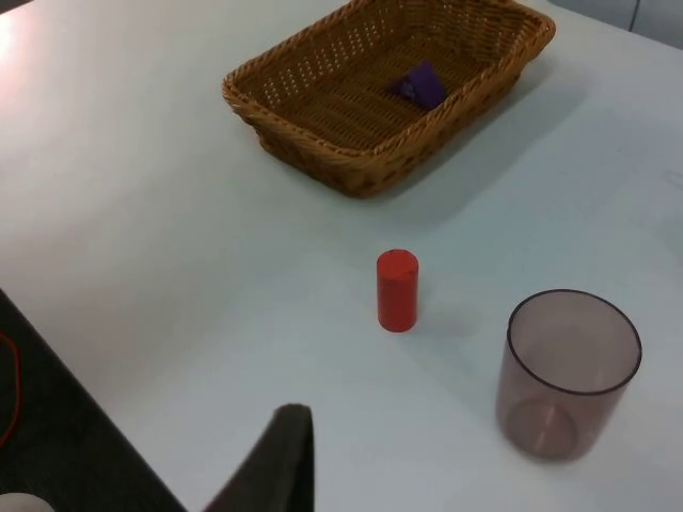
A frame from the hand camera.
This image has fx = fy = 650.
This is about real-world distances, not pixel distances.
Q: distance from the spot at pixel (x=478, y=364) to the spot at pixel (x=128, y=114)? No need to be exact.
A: 18 inches
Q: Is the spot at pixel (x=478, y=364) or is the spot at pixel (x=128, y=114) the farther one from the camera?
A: The spot at pixel (x=128, y=114).
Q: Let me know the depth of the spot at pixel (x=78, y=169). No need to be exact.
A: Approximately 25 inches.
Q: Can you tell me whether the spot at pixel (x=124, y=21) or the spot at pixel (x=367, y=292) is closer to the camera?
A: The spot at pixel (x=367, y=292), I think.
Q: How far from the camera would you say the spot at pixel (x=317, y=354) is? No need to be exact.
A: Depth: 18 inches.
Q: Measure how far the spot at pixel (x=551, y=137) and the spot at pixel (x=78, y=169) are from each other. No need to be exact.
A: Around 18 inches, point to point.
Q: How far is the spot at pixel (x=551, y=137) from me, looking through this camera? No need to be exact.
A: Approximately 24 inches.
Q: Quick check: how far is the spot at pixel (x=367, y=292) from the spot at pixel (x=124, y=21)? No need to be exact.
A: approx 21 inches
